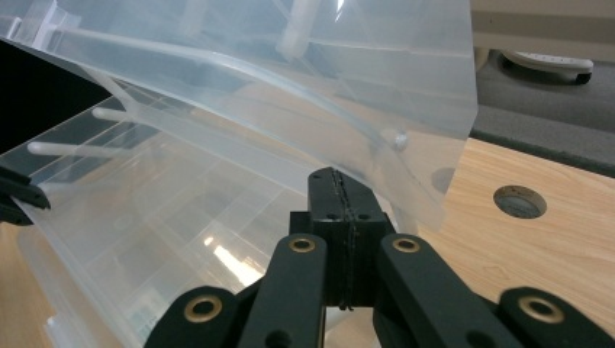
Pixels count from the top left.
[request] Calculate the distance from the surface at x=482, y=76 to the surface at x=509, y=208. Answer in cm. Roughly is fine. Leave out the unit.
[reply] 161
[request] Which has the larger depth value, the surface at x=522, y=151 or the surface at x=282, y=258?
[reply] surface at x=522, y=151
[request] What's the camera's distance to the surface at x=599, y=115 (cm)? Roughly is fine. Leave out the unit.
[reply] 130
